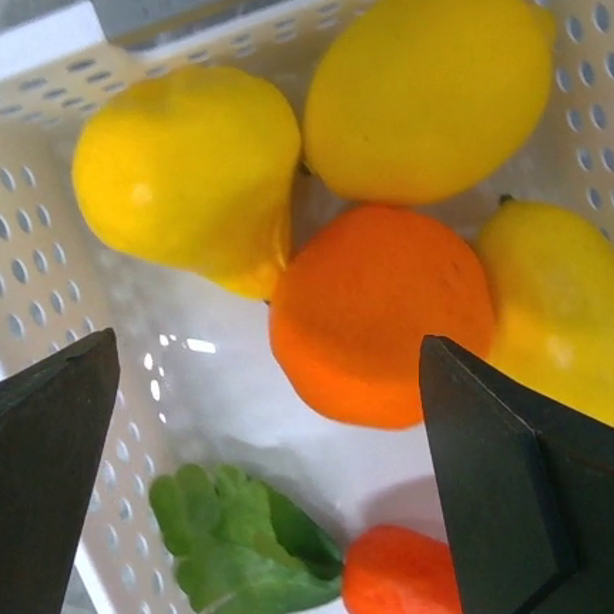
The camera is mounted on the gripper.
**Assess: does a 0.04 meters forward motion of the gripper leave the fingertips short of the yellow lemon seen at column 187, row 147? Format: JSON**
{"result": true}

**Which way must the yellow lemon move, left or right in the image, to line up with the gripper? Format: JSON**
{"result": "right"}

